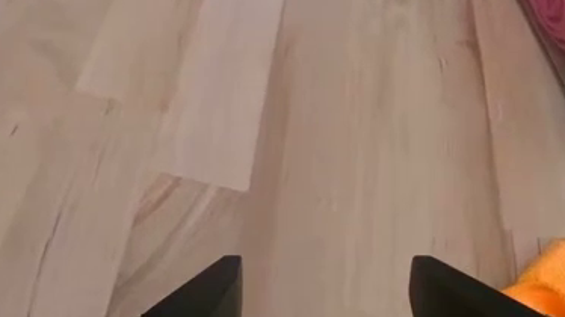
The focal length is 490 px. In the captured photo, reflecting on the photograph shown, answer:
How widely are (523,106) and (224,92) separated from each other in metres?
0.196

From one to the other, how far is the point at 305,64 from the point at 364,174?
0.077m

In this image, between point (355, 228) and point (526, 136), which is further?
point (526, 136)

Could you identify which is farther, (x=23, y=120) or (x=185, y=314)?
(x=23, y=120)

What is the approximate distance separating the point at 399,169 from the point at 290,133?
6.2 cm

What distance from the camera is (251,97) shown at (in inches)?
10.48

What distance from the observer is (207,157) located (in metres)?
0.239

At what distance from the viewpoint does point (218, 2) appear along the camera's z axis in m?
0.300

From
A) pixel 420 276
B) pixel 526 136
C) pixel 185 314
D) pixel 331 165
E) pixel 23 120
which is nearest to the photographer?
pixel 185 314

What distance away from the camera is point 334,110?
27.6 cm

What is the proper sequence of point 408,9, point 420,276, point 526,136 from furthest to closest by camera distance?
point 408,9 > point 526,136 > point 420,276

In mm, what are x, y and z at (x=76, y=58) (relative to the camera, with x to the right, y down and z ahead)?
(-103, -50, 251)

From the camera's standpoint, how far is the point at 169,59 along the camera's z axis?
0.266 metres

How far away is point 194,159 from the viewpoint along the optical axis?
23.7cm

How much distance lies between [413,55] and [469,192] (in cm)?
10.1

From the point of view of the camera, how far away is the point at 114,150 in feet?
0.749

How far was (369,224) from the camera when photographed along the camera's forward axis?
0.241m

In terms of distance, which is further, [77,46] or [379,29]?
[379,29]

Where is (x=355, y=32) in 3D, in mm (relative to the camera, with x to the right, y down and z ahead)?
(46, -79, 317)

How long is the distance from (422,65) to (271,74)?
0.103 m

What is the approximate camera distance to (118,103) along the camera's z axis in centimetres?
24.3

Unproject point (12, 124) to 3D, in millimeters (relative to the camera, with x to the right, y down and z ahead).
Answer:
(-121, -15, 223)

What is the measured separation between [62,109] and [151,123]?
0.134ft
